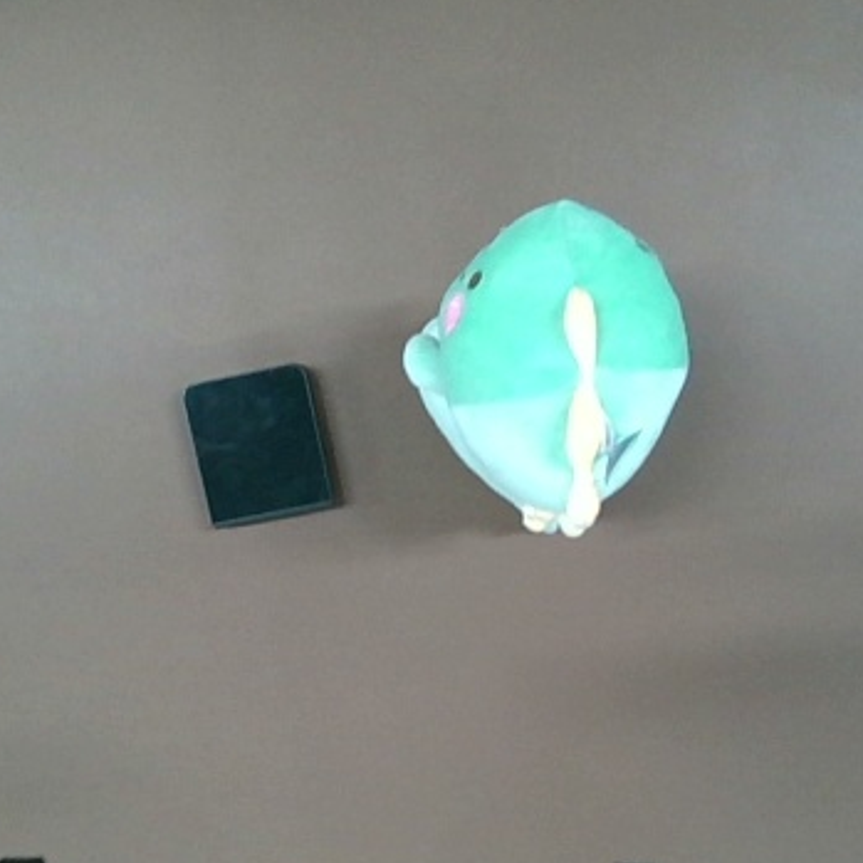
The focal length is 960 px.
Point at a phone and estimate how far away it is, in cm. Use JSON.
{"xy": [260, 443], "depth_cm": 54.7}
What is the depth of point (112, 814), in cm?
59.8
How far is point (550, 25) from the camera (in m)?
0.515
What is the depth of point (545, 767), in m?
0.584
